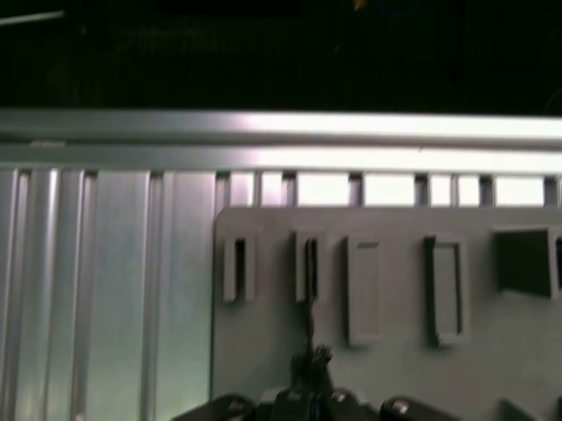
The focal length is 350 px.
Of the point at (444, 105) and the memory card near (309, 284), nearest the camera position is the memory card near (309, 284).
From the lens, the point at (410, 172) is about 8.2 in away.
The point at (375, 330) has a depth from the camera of 7.4 in.
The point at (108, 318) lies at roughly 7.8 in from the camera.
